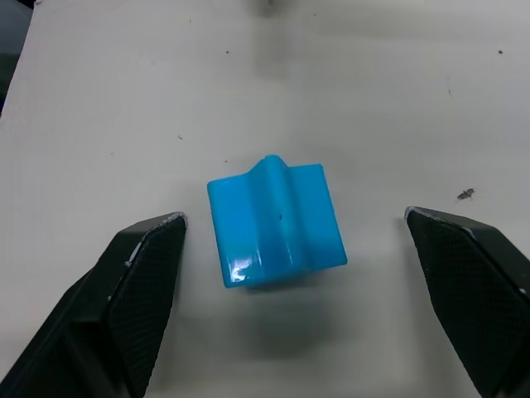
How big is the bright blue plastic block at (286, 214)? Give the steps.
True size ≈ 3.2 cm
Opposite edges: (215, 233), (331, 203)
Apparent size = √((331 - 215)² + (233 - 203)²) = 120 px
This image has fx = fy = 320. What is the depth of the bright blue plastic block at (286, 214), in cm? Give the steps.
Distance = focal length · true size / apparent size = 320 · 3.2 / 120 = 8.5 cm
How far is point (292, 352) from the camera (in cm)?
9.0
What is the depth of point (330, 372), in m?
0.09
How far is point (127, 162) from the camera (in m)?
0.11
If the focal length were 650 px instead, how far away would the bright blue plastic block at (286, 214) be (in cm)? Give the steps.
Distance = focal length · true size / apparent size = 650 · 3.2 / 120 = 17.3 cm
